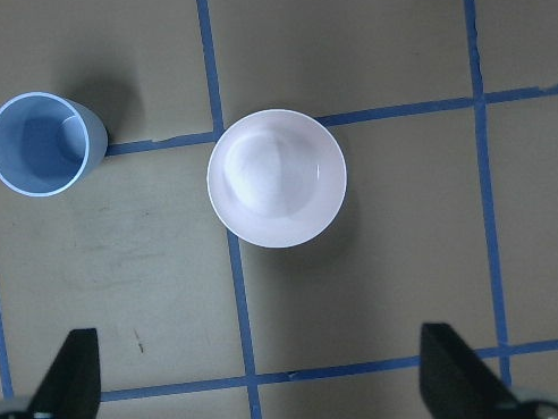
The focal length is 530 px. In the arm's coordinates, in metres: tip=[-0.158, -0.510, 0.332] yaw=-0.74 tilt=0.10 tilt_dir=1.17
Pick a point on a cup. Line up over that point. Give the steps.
Cup: pixel (47, 140)
Going straight down, the gripper lands at: (244, 203)
Error right in the picture ≈ -0.181 m
Error up in the picture ≈ 0.062 m
Picture right, in the arm's axes = (cos(yaw), sin(yaw)) = (cos(-0.74), sin(-0.74)) = (0.738, -0.674)
Picture up, in the arm's axes = (-sin(yaw), cos(yaw)) = (0.674, 0.738)
Move = error right · picture right + error up · picture up = -0.181 · (0.738, -0.674) + 0.062 · (0.674, 0.738) = (-0.092, 0.168) m
New position = tip + move = (-0.158, -0.510) + (-0.092, 0.168) = (-0.250, -0.342) m
Length of the move = √((-0.092)² + 0.168²) = 0.192 m
Lined up before the move (within 0.02 m)? 0.192 ≥ 0.02, so no
